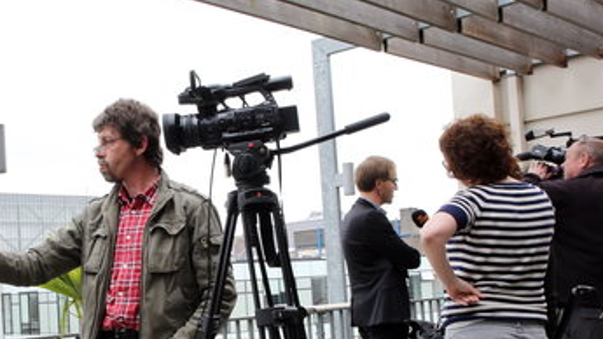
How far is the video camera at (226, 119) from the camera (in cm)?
215.8
